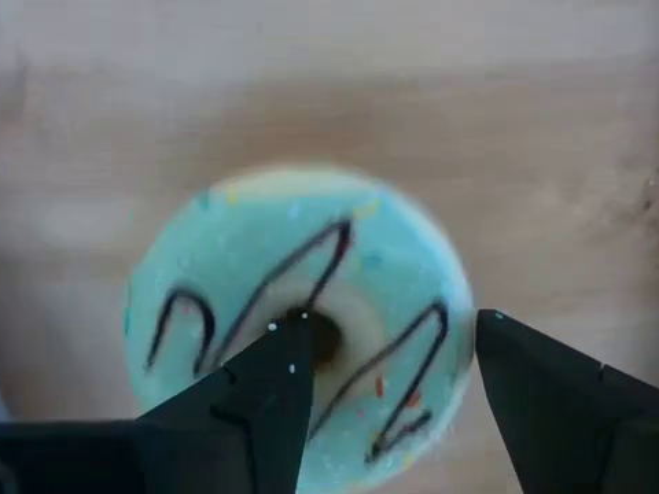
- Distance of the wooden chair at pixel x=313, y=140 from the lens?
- no wooden chair in this image
